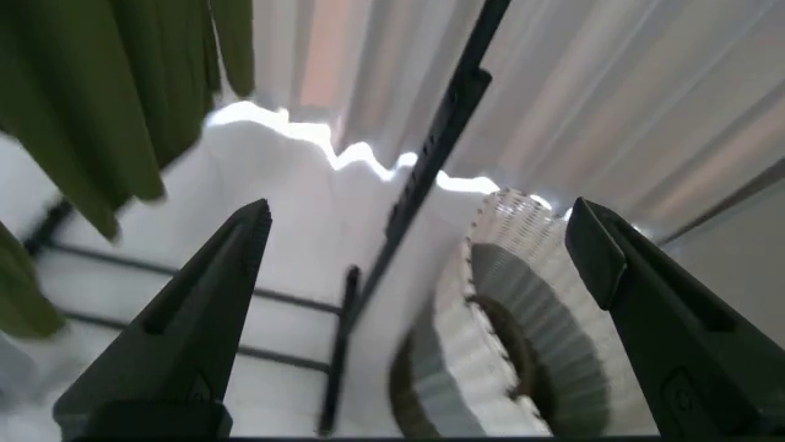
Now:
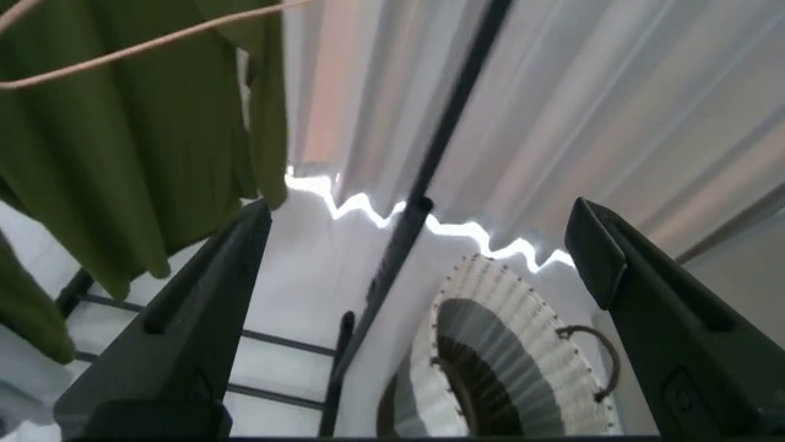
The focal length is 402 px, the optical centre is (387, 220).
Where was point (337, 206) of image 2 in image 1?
[338, 155]
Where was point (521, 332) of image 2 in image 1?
[556, 279]
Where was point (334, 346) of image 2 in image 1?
[338, 303]
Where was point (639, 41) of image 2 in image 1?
out of view
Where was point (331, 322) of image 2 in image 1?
[333, 277]
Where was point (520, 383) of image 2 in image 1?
[552, 339]
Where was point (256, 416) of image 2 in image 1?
[253, 379]
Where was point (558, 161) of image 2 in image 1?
[585, 101]
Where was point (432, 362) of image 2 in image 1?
[467, 302]
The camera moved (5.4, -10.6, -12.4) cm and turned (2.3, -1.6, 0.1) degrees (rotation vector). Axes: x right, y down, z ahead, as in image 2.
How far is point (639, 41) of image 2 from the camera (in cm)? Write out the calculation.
Same point in image 1: out of view, so can't triangulate
Depth ≈ 92.9 cm
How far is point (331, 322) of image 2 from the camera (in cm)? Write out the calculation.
Same point in image 1: (333, 277)
Lens distortion: small
Without the rotation = (333, 277) rotated by (-2.3, 1.6, -0.1) degrees = (344, 293)
Parallax in y = 293 − 322 = -29 px
Pixels from centre = 293 − 220 = 73 px
Depth = (focal length × move down − pixels from centre × move ahead) / parallax = (402 × (-10.6) − 73 × (-12.4)) / (-29) = (-4261.2 − (-905.2)) / (-29) = -3356 / (-29) = 115.7 cm
